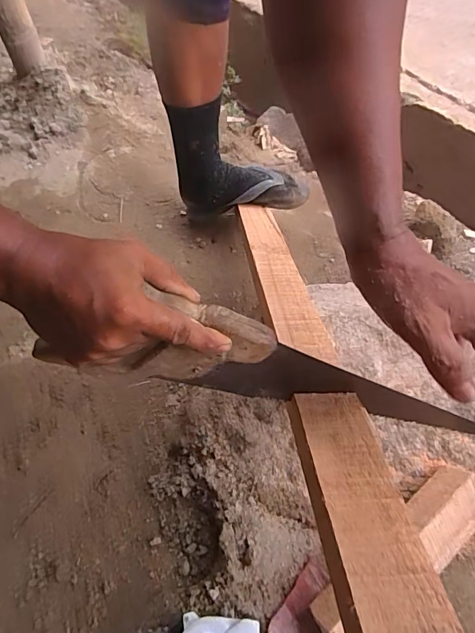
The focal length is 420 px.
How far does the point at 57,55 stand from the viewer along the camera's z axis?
1.060m

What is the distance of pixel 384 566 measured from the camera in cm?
27.0

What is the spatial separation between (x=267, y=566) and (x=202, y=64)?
663 mm

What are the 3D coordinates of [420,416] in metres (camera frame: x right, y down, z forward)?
(0.186, 0.102, 0.441)

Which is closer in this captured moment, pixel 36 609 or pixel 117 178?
pixel 36 609

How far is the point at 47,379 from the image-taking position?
60.2 centimetres

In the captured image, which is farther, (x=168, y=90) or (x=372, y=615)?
(x=168, y=90)

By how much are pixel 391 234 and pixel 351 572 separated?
0.216 metres

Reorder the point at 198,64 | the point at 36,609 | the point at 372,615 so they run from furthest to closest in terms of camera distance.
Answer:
the point at 198,64 → the point at 36,609 → the point at 372,615

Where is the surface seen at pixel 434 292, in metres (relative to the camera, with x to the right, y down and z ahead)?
(0.125, -0.016, 0.273)

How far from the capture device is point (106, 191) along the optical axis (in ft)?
2.976

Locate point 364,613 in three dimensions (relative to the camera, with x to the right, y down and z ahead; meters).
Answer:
(0.072, 0.169, 0.247)

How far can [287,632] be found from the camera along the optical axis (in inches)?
17.18

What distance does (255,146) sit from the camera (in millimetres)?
1252

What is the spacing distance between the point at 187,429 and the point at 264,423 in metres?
0.093

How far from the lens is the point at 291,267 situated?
2.007 ft

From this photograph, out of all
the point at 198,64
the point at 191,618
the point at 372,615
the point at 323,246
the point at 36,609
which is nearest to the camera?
the point at 372,615

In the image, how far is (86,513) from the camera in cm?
51.9

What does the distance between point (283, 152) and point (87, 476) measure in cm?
104.3

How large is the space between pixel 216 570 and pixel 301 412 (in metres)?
0.221

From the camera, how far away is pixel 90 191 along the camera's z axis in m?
0.888

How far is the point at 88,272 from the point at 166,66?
0.502m

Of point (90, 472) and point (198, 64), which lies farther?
point (198, 64)
